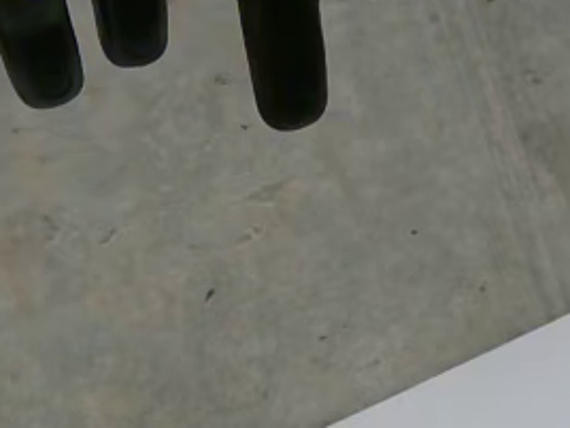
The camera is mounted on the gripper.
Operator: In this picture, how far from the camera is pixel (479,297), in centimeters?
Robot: 52.1
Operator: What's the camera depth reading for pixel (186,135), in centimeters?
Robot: 47.8
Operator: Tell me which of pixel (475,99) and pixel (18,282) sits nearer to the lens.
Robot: pixel (18,282)
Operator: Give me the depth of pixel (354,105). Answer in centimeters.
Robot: 50.5
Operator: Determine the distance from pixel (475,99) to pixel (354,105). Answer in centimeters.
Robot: 8.0
